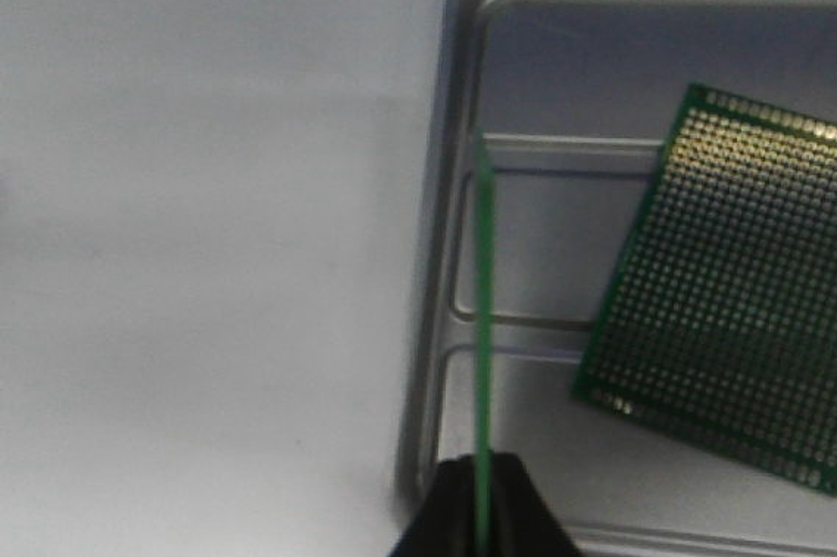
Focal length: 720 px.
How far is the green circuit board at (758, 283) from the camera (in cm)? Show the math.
Actual span ≈ 8.1 cm
Endpoints: (704, 446), (814, 118)
Span in the image = √((814 − 704)² + (446 − 118)²) = 346 px
Distance = focal length × actual span / span in the image = 720 × 8.1 / 346 = 16.9 cm
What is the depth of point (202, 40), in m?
0.196
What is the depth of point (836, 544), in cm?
15.4
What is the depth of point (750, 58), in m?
0.175
